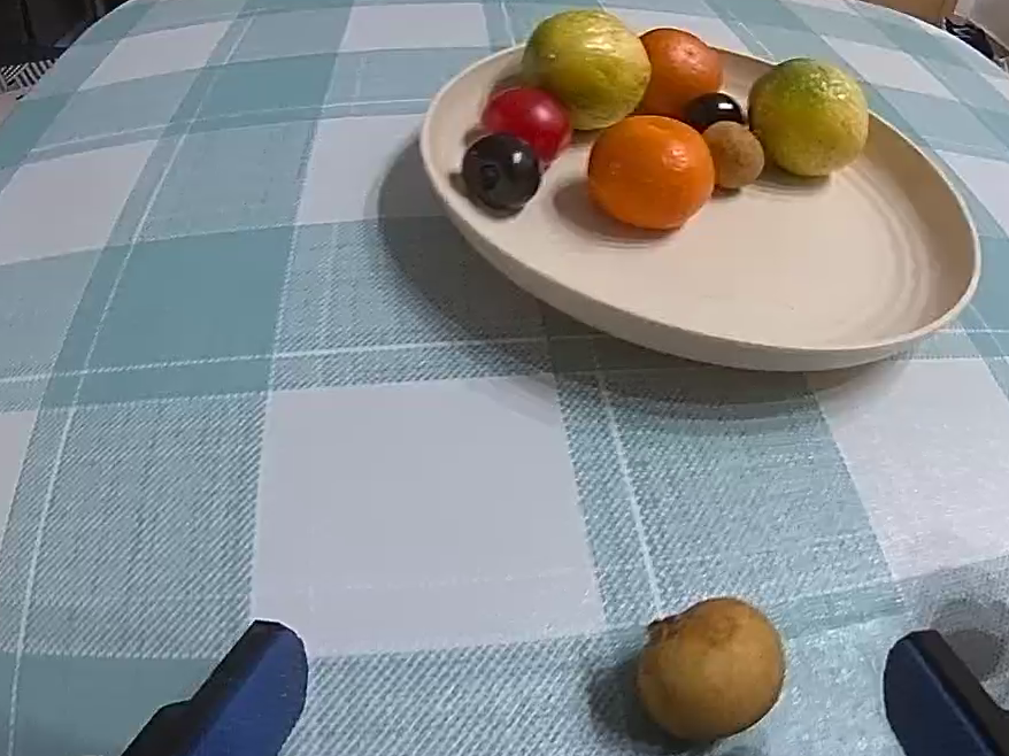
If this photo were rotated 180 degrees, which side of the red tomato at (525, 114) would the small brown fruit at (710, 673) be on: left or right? left
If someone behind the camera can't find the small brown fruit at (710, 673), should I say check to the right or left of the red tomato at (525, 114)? right
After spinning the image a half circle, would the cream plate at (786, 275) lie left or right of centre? left
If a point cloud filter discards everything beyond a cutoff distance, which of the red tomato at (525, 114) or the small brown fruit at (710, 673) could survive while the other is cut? the small brown fruit
